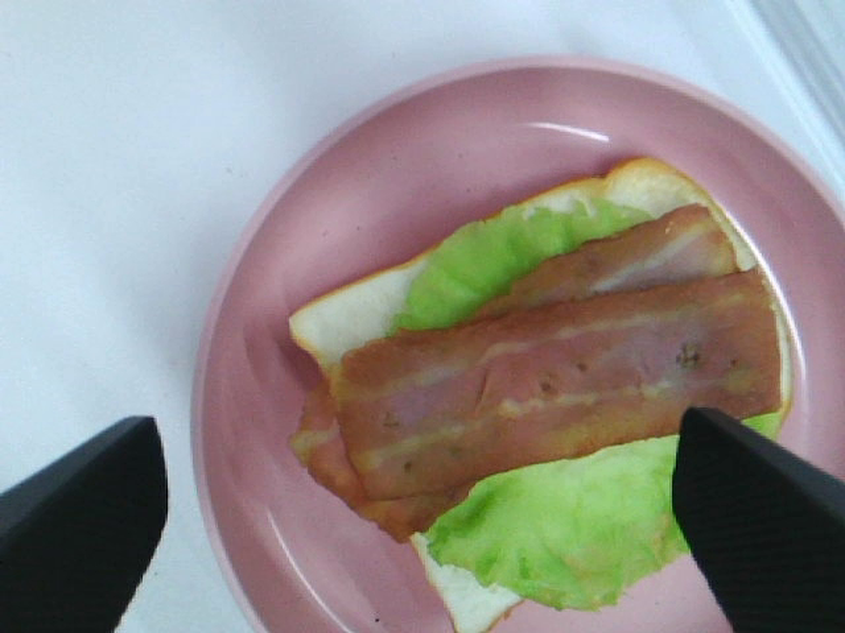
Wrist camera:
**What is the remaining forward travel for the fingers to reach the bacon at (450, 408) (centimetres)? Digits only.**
5.5

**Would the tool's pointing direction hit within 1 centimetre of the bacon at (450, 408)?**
No.

